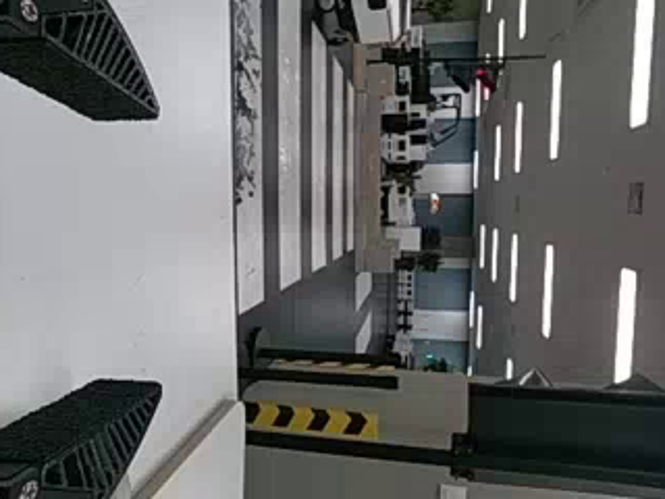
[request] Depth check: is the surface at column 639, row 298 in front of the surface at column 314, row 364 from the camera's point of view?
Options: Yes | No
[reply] No
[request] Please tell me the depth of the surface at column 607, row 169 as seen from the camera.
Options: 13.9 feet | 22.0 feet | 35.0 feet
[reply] 13.9 feet
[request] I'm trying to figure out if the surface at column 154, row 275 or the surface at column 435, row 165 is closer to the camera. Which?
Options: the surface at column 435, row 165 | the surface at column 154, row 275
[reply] the surface at column 154, row 275
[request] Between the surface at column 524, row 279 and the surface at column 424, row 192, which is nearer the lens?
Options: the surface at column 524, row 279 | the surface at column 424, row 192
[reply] the surface at column 524, row 279
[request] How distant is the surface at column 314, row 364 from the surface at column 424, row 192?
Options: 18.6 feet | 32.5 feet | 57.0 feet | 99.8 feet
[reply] 32.5 feet
